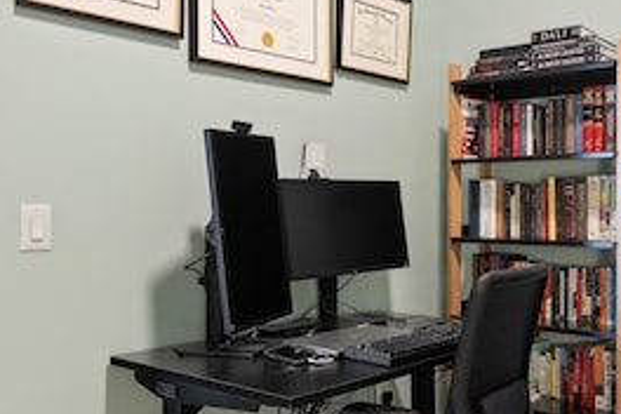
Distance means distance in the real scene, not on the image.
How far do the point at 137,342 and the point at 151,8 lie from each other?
940mm

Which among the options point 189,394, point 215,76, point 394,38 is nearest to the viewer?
point 189,394

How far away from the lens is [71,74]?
202 cm

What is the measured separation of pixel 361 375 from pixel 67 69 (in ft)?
3.60

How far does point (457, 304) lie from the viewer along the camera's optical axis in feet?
9.21

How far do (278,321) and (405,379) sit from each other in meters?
0.75

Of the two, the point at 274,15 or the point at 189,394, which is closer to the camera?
the point at 189,394

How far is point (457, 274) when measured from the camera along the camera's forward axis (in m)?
2.75

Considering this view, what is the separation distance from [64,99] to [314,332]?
95cm

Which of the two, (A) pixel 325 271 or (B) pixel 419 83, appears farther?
(B) pixel 419 83

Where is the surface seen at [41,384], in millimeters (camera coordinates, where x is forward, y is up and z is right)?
(1960, -445, -645)

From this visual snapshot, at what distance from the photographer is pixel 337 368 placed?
1.83m

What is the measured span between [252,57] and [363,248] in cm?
73

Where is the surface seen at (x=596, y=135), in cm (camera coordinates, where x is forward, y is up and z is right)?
(235, 26, 101)

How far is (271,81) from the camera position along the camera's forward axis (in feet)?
8.00

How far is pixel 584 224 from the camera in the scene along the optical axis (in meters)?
2.40

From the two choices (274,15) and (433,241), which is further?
(433,241)

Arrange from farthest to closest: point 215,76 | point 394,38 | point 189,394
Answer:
point 394,38
point 215,76
point 189,394

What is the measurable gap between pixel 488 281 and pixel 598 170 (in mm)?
1253

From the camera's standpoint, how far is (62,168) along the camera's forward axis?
201 cm

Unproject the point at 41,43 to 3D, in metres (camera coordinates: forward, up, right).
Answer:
(1.97, 0.41, -0.65)

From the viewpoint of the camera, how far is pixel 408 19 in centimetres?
287

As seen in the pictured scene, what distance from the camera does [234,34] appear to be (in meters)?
2.32
